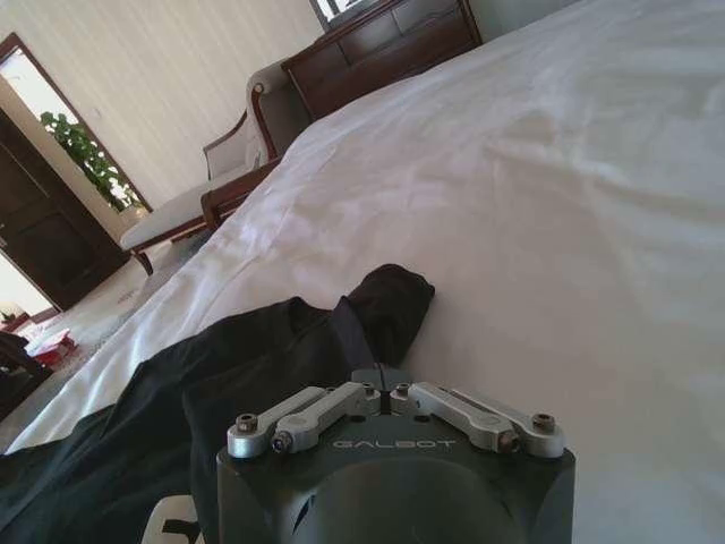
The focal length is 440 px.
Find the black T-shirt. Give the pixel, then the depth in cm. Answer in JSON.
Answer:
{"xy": [227, 373], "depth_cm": 32.6}

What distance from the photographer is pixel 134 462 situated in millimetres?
327

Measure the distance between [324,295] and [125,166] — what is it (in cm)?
430.4

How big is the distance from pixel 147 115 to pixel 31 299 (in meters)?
2.12

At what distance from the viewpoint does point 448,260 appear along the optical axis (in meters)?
0.38

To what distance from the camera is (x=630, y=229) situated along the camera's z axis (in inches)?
12.14

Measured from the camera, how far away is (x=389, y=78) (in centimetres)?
269.6

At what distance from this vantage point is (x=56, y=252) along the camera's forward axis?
421.2cm

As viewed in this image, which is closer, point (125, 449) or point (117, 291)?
point (125, 449)

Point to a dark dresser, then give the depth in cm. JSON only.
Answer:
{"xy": [381, 47], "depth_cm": 263.2}

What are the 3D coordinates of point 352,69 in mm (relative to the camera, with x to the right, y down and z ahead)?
(-35, -1263, 2737)

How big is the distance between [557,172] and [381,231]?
0.18m

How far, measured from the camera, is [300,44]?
317.5 centimetres

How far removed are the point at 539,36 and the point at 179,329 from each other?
0.89 metres

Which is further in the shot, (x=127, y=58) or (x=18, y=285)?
(x=18, y=285)

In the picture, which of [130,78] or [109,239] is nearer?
[130,78]

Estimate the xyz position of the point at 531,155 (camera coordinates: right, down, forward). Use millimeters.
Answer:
(180, -123, 461)

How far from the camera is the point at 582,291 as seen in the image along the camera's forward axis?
28.4 centimetres

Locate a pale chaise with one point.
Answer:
[193,193]

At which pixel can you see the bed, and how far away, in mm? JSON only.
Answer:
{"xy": [543, 204], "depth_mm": 382}

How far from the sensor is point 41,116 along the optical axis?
4211 millimetres
